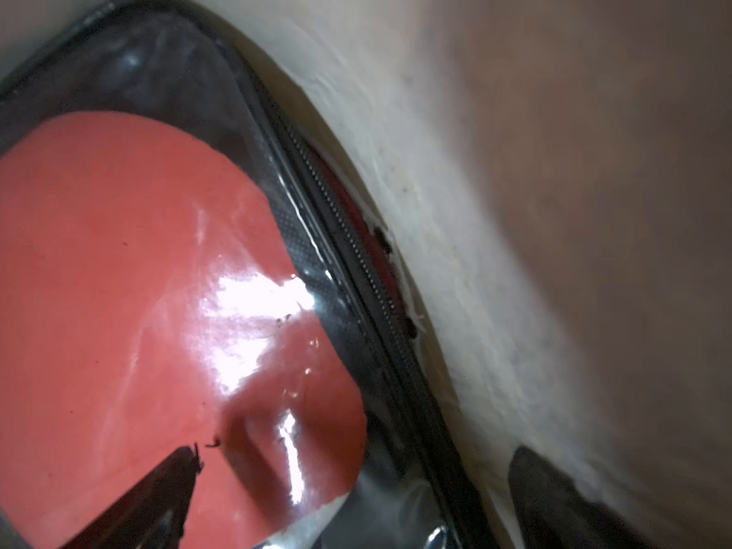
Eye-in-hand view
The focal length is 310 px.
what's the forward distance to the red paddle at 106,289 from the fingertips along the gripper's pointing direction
about 35 mm
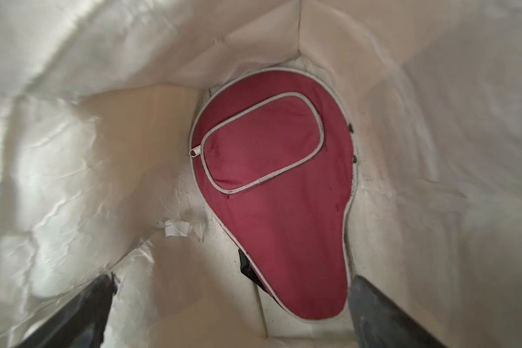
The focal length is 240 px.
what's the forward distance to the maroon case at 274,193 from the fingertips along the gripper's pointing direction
about 167 mm
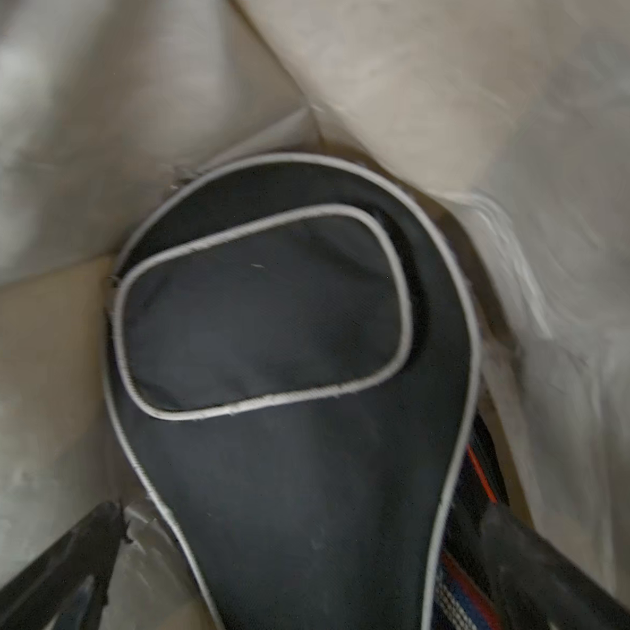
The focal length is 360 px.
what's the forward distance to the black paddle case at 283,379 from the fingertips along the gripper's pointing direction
about 79 mm
